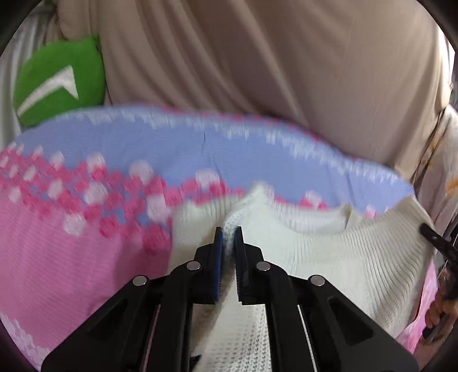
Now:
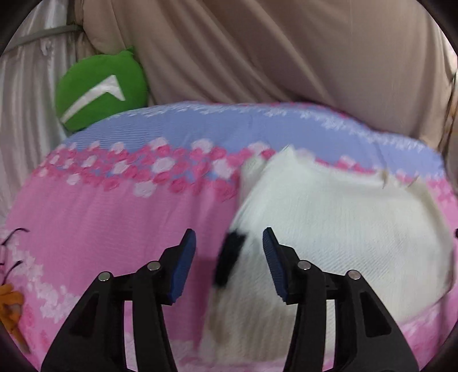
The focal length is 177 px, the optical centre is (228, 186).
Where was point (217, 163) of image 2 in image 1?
[154, 200]
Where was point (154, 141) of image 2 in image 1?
[91, 158]
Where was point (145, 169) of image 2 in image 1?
[77, 197]
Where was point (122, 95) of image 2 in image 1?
[76, 91]
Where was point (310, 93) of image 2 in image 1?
[282, 109]
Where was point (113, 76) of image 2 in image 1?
[70, 68]
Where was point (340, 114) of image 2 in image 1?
[311, 137]
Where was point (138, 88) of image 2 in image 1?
[94, 84]
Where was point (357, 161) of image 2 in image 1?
[324, 198]
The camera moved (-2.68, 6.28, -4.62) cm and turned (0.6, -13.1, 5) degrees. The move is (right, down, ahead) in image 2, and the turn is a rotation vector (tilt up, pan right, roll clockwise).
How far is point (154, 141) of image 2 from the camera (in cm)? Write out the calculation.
In image 1: (91, 158)
Lens distortion: too large to triangulate
Depth ~ 32.1 cm
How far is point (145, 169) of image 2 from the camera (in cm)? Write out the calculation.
In image 1: (77, 197)
Lens distortion: too large to triangulate
Depth ~ 27.0 cm
